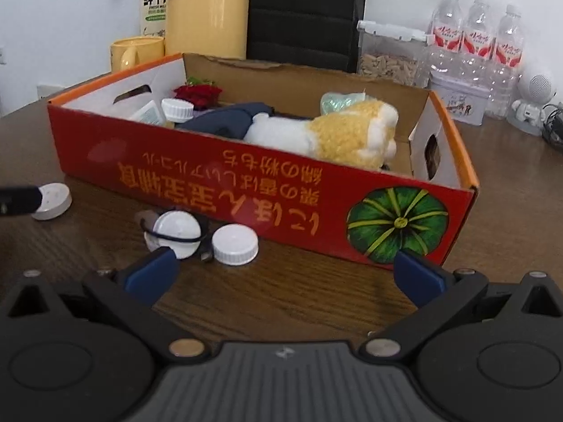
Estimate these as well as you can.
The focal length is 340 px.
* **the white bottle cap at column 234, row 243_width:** 3cm.
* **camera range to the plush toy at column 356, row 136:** 22cm.
